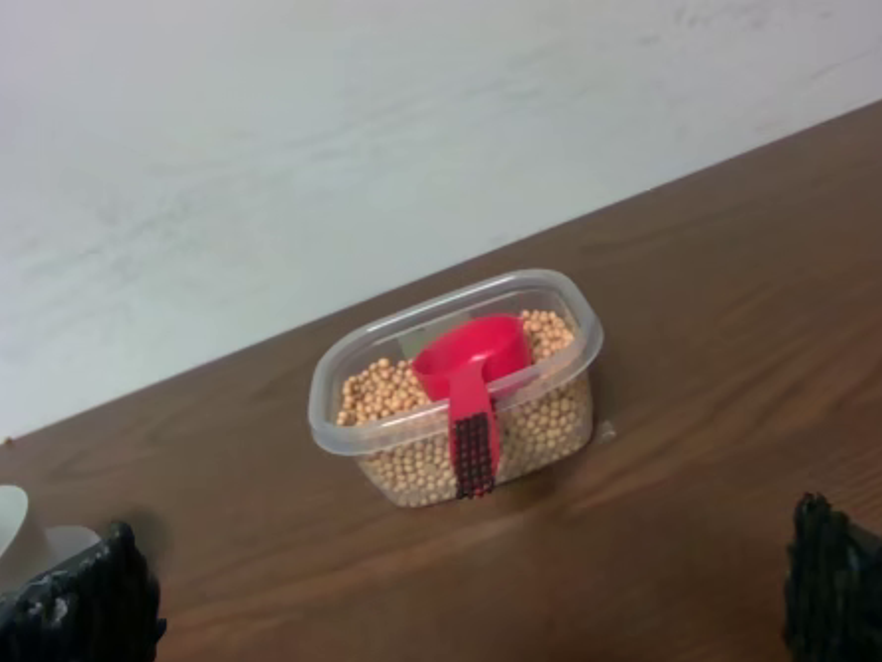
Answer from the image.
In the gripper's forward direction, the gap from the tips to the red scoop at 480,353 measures 23.8 centimeters.
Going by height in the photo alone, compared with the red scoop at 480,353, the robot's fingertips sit lower.
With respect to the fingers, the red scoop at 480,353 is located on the right.
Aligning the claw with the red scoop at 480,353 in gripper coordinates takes 1.3 centimeters right and 7.0 centimeters down.
